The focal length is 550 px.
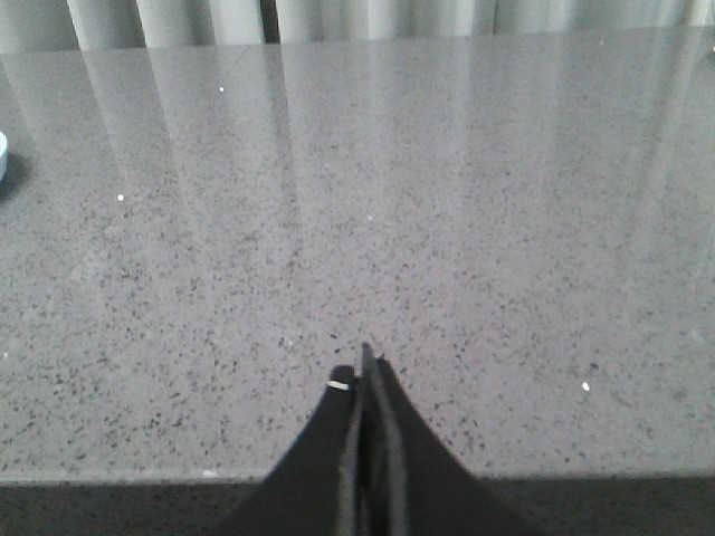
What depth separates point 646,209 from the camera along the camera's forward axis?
0.306m

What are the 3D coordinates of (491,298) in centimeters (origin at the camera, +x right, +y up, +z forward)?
(6.0, -1.9, 24.3)

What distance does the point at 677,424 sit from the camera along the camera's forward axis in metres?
0.183

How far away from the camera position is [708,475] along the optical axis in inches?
6.62

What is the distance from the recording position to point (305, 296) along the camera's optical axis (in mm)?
250

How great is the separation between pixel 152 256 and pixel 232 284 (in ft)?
0.177

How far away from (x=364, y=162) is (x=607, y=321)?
0.654 feet

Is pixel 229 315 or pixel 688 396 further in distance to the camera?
pixel 229 315

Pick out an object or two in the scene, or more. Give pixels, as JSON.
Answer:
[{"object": "plate", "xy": [3, 158]}]

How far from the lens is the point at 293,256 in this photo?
28.0 centimetres

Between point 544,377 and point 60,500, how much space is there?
6.61 inches

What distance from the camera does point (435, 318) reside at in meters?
0.233

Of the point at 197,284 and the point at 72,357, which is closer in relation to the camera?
the point at 72,357

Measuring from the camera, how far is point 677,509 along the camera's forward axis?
6.76 inches

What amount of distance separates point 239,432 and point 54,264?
0.515 feet

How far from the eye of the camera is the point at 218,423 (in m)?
0.191

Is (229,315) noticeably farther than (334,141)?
No

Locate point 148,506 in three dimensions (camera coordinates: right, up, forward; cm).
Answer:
(-6.5, -7.9, 17.5)
